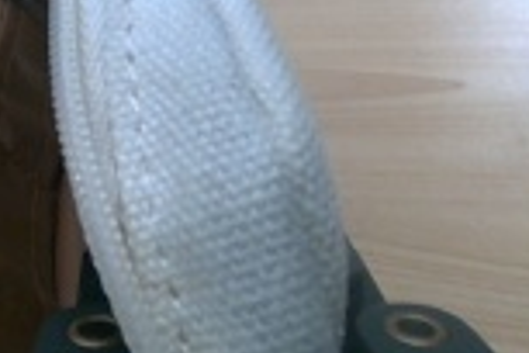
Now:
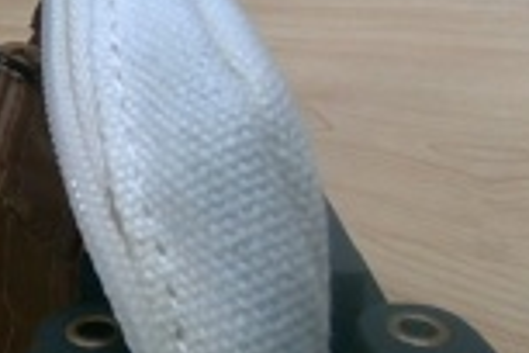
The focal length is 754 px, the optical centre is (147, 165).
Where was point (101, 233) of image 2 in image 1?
moved
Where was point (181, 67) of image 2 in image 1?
moved
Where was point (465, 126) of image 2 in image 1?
hidden
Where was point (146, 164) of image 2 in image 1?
moved
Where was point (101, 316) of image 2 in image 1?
on the gripper
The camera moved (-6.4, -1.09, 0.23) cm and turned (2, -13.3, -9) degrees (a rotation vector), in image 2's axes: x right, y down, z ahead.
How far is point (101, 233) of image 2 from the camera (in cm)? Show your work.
Match in image 1: it moved, so can't triangulate
Estimated depth ≈ 7.0 cm
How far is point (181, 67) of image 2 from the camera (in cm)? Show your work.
Match in image 1: it moved, so can't triangulate
Estimated depth ≈ 7.5 cm
